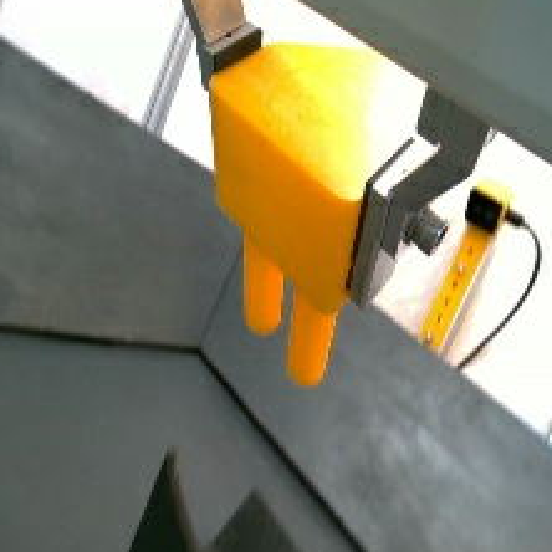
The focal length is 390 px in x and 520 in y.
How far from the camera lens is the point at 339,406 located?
43.6 centimetres

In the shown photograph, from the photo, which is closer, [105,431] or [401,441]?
[105,431]

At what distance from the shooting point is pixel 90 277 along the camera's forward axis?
392 millimetres

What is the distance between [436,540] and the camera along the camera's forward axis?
35.1 cm

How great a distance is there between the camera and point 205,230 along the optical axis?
21.45 inches

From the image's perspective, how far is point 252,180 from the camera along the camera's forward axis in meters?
0.14

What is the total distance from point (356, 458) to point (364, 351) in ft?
0.36

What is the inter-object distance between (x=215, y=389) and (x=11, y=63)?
1.058 feet

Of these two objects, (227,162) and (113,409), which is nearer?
(227,162)

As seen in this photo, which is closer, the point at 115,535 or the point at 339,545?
the point at 115,535

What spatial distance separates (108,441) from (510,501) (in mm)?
367

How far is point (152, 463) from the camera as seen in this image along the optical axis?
0.30 meters

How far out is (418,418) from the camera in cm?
42.2

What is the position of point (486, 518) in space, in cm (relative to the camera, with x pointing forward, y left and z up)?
(36.0, -19.7, -17.1)

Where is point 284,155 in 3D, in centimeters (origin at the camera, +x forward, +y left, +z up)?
(12.7, -0.3, 2.9)

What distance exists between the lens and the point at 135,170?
463 millimetres

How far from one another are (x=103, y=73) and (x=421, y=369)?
880mm

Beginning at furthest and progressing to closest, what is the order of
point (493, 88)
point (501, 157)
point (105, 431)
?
point (501, 157), point (105, 431), point (493, 88)

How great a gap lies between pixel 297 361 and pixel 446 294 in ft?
1.36

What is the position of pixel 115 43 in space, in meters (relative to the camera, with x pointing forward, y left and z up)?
(0.936, 0.386, 0.420)

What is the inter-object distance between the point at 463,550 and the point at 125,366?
345 millimetres

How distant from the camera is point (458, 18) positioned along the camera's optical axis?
0.222 feet

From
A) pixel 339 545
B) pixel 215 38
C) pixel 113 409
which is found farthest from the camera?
pixel 339 545
